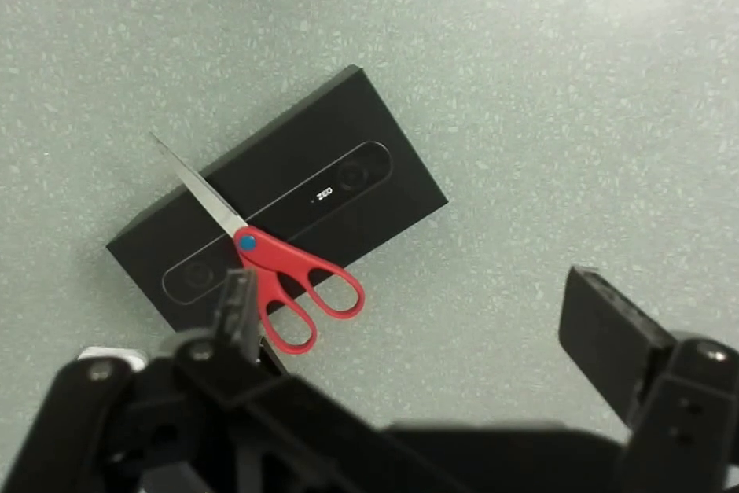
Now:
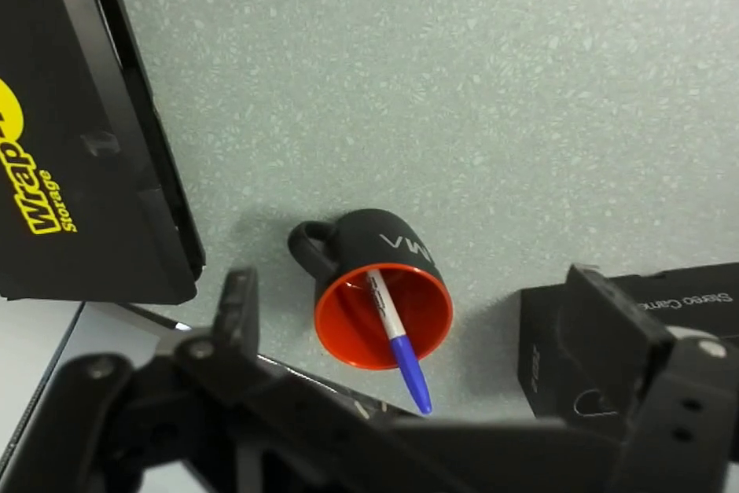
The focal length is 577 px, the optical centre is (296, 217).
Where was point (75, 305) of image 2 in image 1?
out of view
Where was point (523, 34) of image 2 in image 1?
hidden
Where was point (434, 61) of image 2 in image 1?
[539, 359]
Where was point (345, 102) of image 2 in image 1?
[482, 406]
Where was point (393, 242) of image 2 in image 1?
out of view
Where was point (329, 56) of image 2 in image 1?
[459, 380]
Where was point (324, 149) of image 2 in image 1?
hidden
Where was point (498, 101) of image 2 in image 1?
hidden
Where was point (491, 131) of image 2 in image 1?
hidden
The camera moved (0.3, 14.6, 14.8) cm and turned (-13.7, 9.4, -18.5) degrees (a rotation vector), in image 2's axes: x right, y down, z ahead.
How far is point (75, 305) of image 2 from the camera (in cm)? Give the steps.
Same point in image 1: out of view, so can't triangulate
Depth by eye ≈ 87.2 cm
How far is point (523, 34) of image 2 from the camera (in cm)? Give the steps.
Same point in image 1: hidden, so can't triangulate
Depth by eye ≈ 36.6 cm
